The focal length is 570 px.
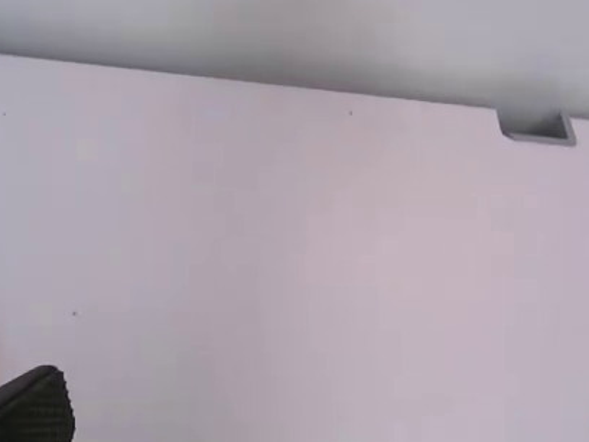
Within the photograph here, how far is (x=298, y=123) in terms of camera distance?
0.42m

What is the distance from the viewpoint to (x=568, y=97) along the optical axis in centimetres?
46.5

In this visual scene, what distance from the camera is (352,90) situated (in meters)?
0.47

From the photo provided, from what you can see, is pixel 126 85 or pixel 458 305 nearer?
pixel 458 305

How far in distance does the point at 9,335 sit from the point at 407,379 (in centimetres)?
22.2

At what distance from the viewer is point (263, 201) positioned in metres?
0.38

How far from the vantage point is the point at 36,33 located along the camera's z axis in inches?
16.81

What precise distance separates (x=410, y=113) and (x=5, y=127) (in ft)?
0.94

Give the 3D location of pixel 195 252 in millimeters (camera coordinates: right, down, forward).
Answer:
(-60, 19, 355)

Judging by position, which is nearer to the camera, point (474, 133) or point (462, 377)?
point (462, 377)

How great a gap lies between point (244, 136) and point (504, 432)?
254 millimetres

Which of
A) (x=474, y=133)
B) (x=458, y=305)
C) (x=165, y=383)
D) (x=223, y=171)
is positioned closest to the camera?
(x=165, y=383)

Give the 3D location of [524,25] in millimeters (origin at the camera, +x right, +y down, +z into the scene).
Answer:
(173, -147, 402)

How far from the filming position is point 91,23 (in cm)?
41.6

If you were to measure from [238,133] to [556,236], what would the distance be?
9.48 inches

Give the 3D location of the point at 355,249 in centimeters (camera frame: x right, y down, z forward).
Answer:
(4.1, 1.8, 36.9)

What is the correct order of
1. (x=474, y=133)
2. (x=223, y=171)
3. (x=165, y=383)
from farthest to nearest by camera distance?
(x=474, y=133), (x=223, y=171), (x=165, y=383)

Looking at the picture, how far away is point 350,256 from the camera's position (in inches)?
14.42

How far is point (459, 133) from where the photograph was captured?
0.43m

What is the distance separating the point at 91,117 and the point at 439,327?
0.27 meters

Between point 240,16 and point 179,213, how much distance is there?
0.500 feet

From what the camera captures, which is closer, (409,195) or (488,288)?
(488,288)

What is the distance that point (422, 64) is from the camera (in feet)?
1.44
